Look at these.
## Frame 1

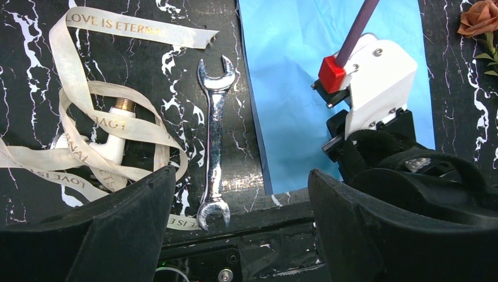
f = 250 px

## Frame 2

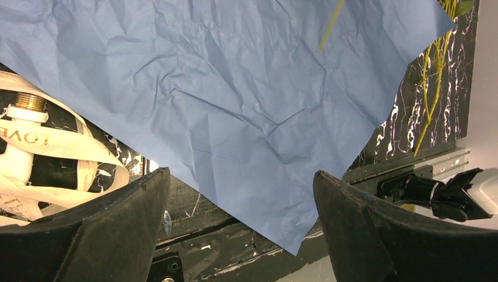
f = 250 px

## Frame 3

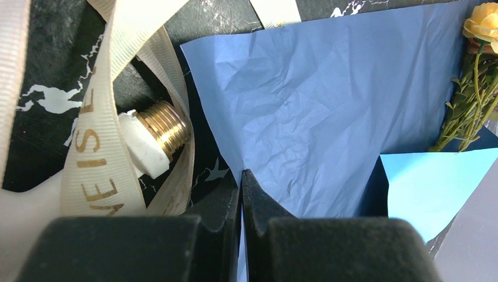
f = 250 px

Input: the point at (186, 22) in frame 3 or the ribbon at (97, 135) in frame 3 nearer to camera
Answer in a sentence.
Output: Weighing the point at (186, 22) in frame 3 against the ribbon at (97, 135) in frame 3 for camera distance, the nearer is the ribbon at (97, 135) in frame 3.
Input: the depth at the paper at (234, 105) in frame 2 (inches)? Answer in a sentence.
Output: The range from the camera to the paper at (234, 105) in frame 2 is 13.0 in.
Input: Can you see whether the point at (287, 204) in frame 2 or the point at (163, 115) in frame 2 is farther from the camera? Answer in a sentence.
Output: Of the point at (287, 204) in frame 2 and the point at (163, 115) in frame 2, the more distant from the viewpoint is the point at (287, 204) in frame 2.
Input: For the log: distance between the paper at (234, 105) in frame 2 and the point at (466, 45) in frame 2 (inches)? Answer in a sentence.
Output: The 3D distance between the paper at (234, 105) in frame 2 and the point at (466, 45) in frame 2 comes to 25.8 in.
